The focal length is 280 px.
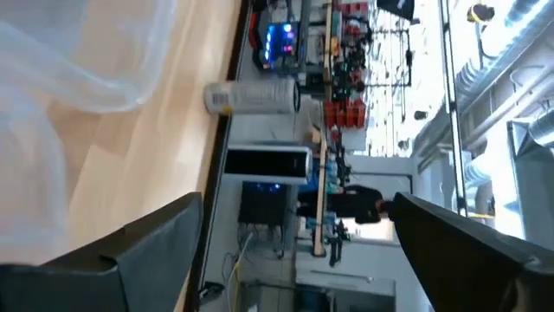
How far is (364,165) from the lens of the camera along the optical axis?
4.284m

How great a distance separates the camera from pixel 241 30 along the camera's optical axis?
0.606 metres

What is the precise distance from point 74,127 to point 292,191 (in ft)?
9.162

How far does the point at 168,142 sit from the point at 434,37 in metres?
4.723

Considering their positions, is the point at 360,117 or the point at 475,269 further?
the point at 360,117

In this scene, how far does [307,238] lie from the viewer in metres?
3.358

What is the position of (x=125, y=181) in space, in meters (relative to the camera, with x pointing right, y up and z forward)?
(-0.167, -0.030, 0.314)

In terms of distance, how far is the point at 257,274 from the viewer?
11.086 ft

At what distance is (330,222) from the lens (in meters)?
3.131

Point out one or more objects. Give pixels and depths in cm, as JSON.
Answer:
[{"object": "far-edge can", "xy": [255, 97], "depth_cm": 45.2}]

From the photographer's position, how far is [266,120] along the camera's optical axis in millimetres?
3641

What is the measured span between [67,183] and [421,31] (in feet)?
15.888

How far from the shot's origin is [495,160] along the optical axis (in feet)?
9.235

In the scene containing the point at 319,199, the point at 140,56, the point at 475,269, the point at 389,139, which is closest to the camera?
the point at 475,269

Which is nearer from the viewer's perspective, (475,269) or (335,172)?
(475,269)

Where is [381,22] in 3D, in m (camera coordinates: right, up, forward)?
(1.487, 1.833, 3.910)

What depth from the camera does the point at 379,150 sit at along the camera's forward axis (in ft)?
13.852

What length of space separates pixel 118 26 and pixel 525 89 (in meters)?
3.905
